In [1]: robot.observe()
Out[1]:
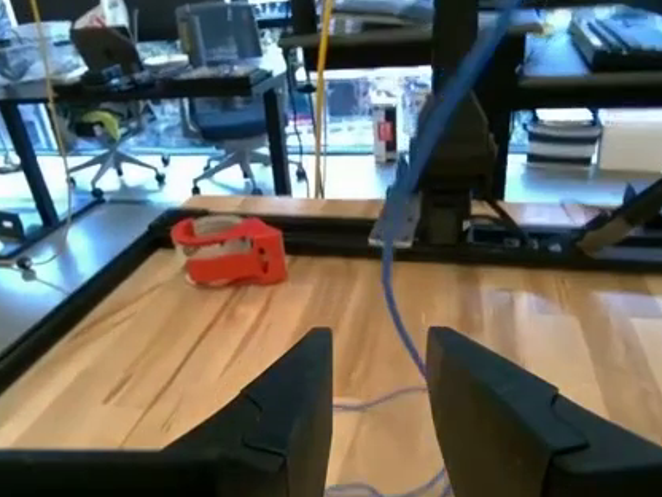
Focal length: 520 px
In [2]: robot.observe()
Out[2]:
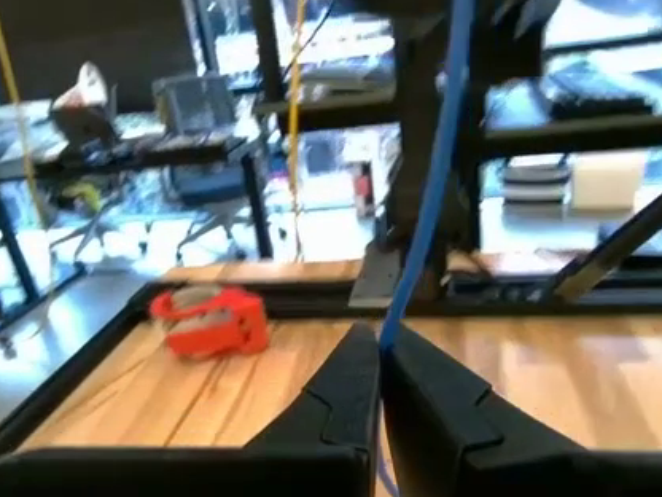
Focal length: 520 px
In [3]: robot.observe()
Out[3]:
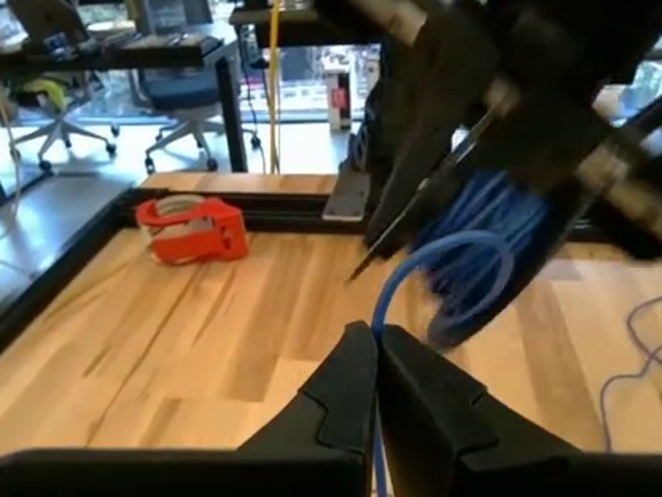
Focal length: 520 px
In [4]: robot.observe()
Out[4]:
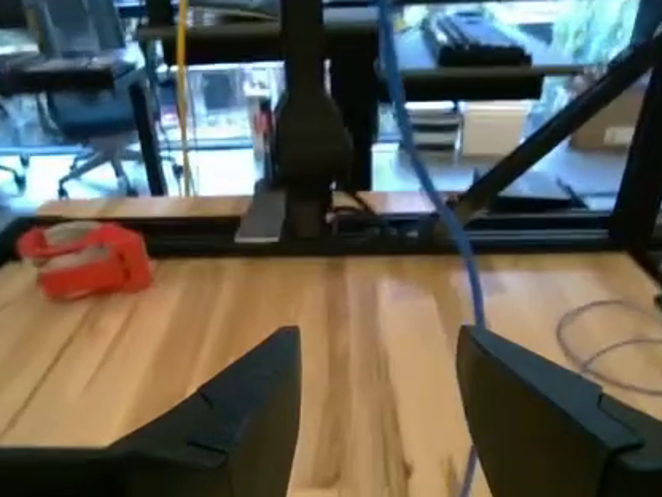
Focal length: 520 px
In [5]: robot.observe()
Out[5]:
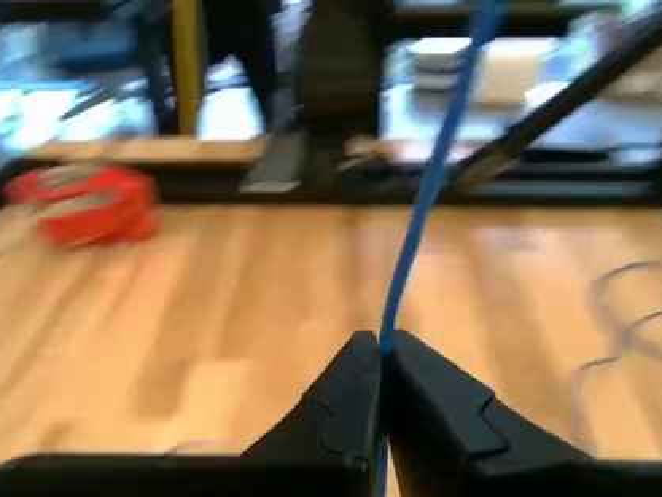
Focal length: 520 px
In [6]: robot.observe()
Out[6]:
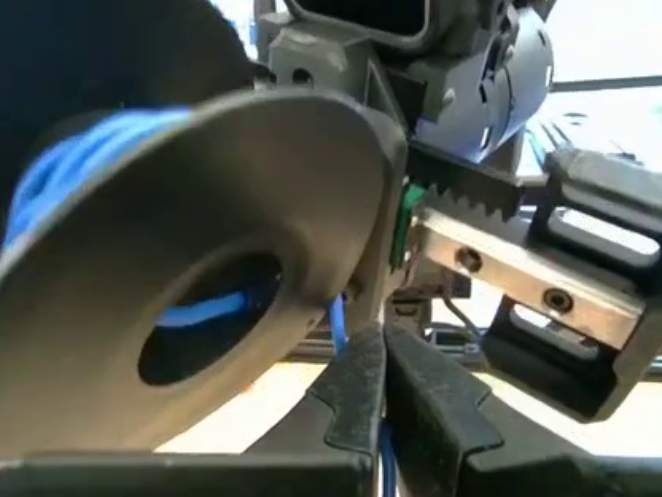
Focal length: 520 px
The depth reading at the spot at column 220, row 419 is 0.47 m.
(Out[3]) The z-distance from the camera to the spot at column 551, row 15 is 0.18 m.
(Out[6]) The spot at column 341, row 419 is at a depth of 0.07 m.
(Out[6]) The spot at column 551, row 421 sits 0.44 m from the camera.
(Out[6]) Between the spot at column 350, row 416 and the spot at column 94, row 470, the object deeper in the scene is the spot at column 350, row 416.
